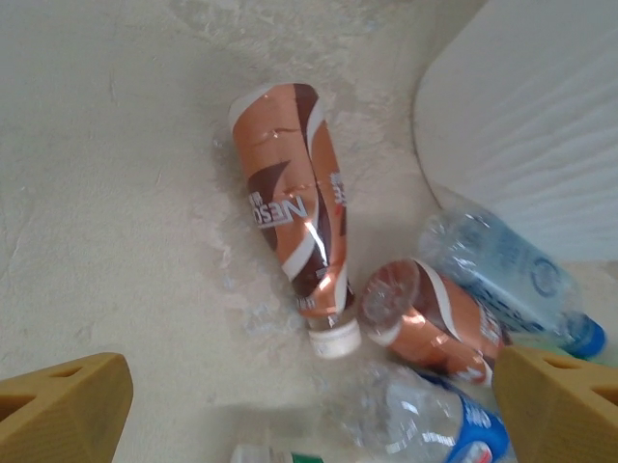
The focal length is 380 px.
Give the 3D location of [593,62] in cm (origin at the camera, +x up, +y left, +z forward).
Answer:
(8.0, -13.8, 17.8)

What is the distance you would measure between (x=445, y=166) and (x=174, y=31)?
0.728 ft

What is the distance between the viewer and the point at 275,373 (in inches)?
9.41

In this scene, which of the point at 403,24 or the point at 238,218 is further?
the point at 403,24

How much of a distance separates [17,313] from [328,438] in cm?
19.7

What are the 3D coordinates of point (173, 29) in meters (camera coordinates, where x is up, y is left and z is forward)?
(0.141, 0.093, 0.264)

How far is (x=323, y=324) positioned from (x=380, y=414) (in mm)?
58

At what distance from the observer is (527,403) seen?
7.8cm

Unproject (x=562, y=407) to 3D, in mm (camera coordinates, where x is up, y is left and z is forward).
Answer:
(-32, -46, 67)

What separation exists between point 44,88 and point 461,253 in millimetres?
281

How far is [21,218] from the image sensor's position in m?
0.209

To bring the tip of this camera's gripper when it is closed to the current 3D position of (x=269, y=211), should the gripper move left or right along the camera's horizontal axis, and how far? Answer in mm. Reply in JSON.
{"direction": "left", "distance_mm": 21}

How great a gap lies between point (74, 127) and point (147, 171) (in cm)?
4.9

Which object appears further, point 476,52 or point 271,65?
point 271,65

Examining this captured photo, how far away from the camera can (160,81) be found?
25.3 centimetres

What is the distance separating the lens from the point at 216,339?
0.759ft

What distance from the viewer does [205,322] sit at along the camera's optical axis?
231 millimetres

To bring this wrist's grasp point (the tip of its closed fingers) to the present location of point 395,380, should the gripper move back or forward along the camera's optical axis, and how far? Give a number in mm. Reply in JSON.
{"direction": "forward", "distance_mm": 111}

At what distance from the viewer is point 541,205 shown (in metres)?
0.237

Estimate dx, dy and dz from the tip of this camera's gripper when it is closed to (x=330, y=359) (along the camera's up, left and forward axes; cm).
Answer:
(-5.4, -1.6, 16.0)

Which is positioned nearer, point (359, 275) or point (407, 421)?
point (407, 421)

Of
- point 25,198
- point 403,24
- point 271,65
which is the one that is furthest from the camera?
point 403,24

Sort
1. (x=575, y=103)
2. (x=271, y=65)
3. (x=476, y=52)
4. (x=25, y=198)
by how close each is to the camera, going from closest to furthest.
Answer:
(x=575, y=103)
(x=25, y=198)
(x=476, y=52)
(x=271, y=65)

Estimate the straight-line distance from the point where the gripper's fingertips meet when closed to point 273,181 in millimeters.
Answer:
132

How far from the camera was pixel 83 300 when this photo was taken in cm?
21.1

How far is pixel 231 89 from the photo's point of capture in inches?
10.62

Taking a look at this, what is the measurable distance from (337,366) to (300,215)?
0.112 metres
